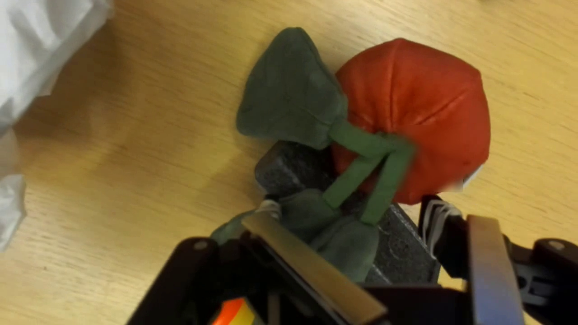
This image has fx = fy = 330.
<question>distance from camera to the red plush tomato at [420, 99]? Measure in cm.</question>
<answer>13.3</answer>
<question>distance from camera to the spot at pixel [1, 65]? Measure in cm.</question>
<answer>11.5</answer>
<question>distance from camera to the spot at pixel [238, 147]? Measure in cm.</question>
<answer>21.1</answer>
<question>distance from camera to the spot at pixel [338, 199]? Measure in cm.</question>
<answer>13.9</answer>
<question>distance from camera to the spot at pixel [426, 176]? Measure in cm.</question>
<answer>14.3</answer>
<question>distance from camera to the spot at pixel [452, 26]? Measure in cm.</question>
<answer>20.4</answer>
